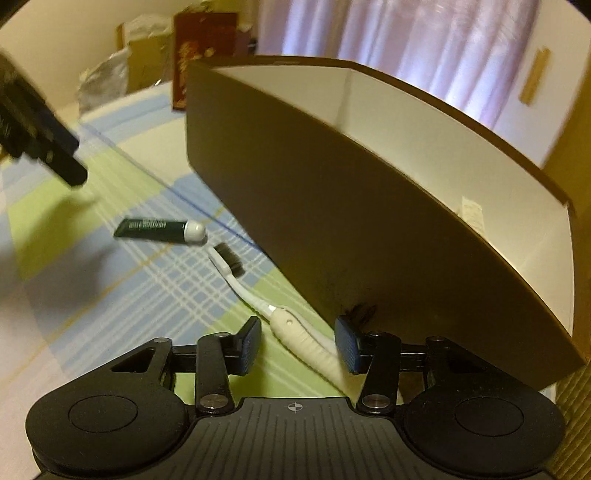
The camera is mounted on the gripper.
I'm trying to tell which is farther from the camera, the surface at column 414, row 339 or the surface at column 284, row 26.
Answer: The surface at column 284, row 26 is the farther one.
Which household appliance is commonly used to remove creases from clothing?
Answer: An iron
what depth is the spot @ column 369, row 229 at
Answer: Somewhere near 121mm.
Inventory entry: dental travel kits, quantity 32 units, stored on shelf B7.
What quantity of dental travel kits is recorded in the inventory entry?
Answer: 32 units
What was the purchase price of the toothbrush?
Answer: The photo cannot show that.
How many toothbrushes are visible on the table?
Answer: There is one toothbrush on the table.
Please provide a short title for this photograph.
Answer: Gripper Reaching for a Toothbrush
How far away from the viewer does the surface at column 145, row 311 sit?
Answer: The depth is 164mm.
